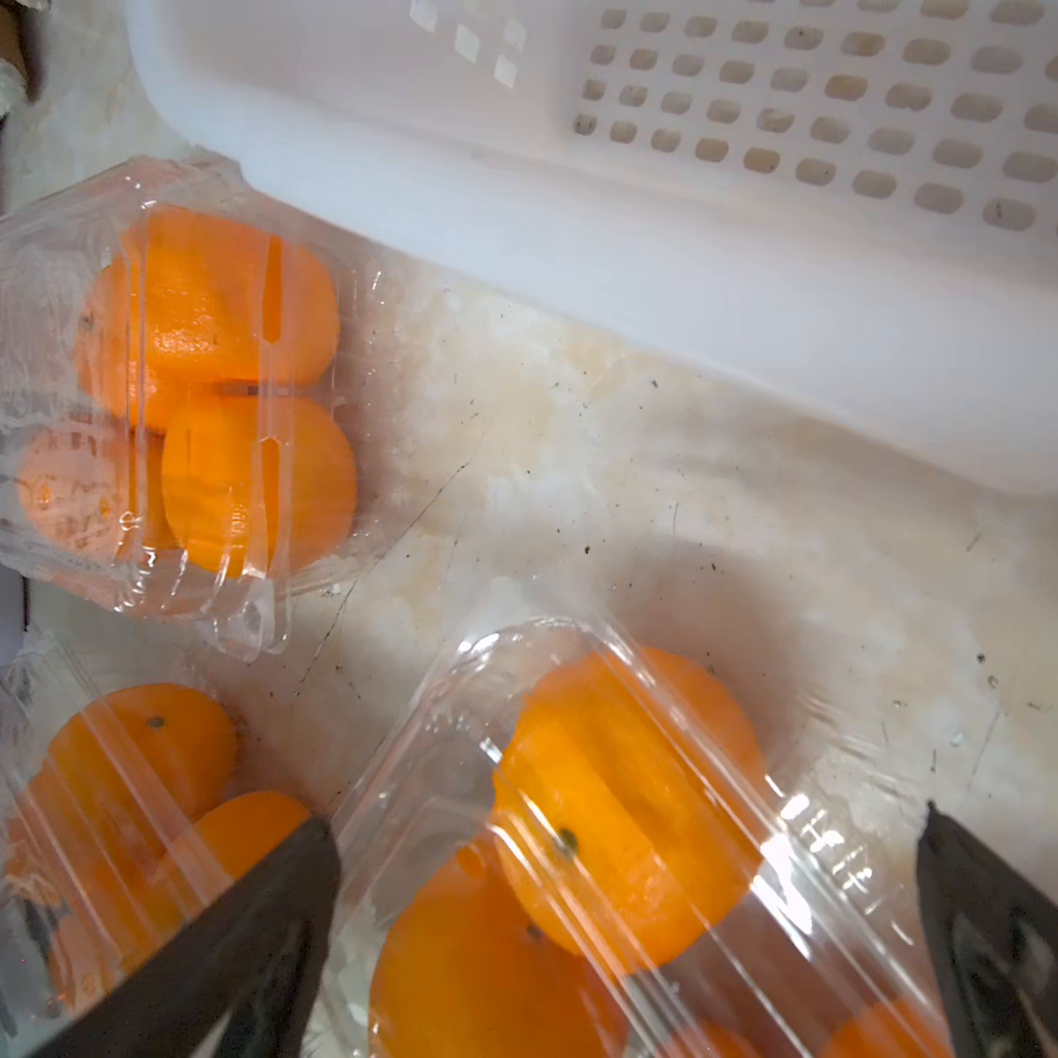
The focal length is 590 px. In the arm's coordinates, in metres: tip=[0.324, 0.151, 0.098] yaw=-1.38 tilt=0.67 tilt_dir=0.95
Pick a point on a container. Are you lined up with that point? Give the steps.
Container: at (180, 475)
Spot straight below the gripper: (767, 705)
Offset right in the picture ≈ -0.211 m
Offset up in the picture ≈ 0.065 m
Picture right, in the arm's axes = (cos(yaw), sin(yaw)) = (cos(-1.38), sin(-1.38)) = (0.190, -0.982)
Picture up, in the arm's axes = (-sin(yaw), cos(yaw)) = (0.982, 0.190)
Move = offset right × picture right + offset up × picture up = -0.211 × (0.190, -0.982) + 0.065 × (0.982, 0.190) = (0.024, 0.220) m
Target = tip + move = (0.324, 0.151) + (0.024, 0.220) = (0.348, 0.371) m
Length of the move = √(0.024² + 0.220²) = 0.221 m
Lined up (within 0.02 m)? 0.221 ≥ 0.02, so no
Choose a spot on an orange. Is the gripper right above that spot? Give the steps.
Orange: at (603, 791)
Spot straight below the gripper: (767, 705)
Offset right in the picture ≈ -0.025 m
Offset up in the picture ≈ -0.010 m
Picture right, in the arm's axes = (cos(yaw), sin(yaw)) = (cos(-1.38), sin(-1.38)) = (0.190, -0.982)
Picture up, in the arm's axes = (-sin(yaw), cos(yaw)) = (0.982, 0.190)
Move = offset right × picture right + offset up × picture up = -0.025 × (0.190, -0.982) + (-0.010) × (0.982, 0.190) = (-0.015, 0.023) m
Target = tip + move = (0.324, 0.151) + (-0.015, 0.023) = (0.309, 0.174) m
Length of the move = √((-0.015)² + 0.023²) = 0.027 m
Lined up (within 0.02 m)? 0.027 ≥ 0.02, so no
